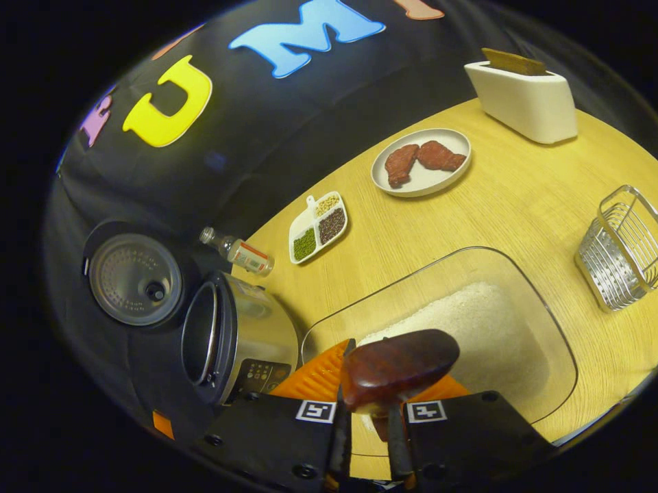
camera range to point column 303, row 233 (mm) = 503
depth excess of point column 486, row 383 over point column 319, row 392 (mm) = 54
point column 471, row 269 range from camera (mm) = 227
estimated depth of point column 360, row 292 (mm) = 330
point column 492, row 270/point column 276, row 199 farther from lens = point column 276, row 199
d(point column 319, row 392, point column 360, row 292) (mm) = 254
